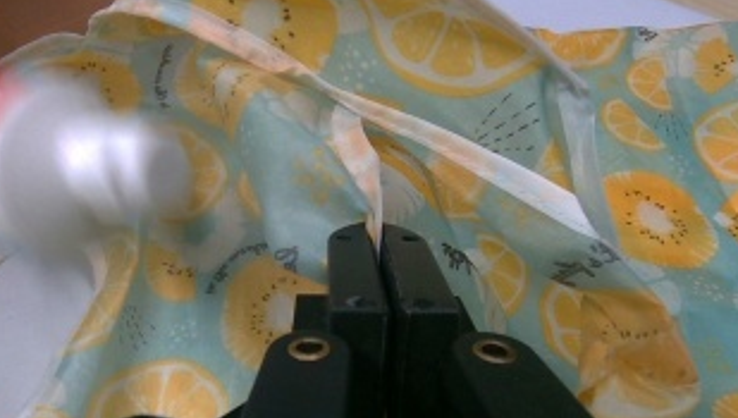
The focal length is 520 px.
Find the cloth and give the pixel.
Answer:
(481,156)

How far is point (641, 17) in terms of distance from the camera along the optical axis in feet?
1.020

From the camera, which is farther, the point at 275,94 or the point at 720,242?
the point at 720,242

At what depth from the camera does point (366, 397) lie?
7.7cm

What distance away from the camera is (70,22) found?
0.243 m

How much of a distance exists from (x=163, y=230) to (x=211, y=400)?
0.071 m

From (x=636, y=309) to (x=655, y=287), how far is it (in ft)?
0.089

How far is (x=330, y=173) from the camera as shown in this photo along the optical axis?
0.487ft

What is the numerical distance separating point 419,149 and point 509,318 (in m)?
0.066

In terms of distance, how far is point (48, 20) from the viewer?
235 mm

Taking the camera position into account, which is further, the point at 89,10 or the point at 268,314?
the point at 89,10

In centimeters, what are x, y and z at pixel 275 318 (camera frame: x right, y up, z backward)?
(-3.4, -4.0, -18.5)

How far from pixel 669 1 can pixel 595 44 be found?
0.127m

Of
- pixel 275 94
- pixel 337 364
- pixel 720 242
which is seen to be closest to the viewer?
pixel 337 364

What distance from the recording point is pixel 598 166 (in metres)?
0.233

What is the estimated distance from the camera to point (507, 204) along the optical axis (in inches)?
6.92

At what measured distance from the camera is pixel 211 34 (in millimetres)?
160

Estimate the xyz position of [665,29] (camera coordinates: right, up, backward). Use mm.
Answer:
(148, 90, -279)
